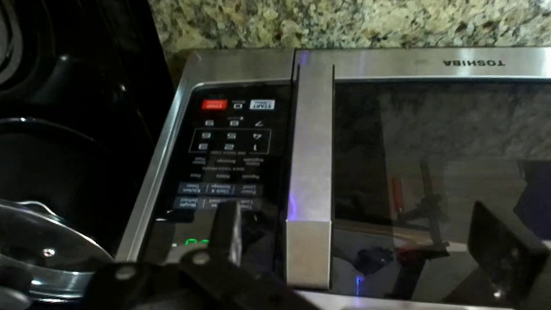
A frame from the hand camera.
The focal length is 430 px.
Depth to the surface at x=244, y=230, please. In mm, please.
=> Around 271 mm.
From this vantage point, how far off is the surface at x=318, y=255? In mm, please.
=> Around 229 mm.
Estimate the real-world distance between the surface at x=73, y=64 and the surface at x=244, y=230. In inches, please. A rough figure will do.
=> Around 10 in.
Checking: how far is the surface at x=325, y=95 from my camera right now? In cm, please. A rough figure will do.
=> Around 29 cm.
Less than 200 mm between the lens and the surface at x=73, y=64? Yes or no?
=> No.
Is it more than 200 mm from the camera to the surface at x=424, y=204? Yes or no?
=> Yes.
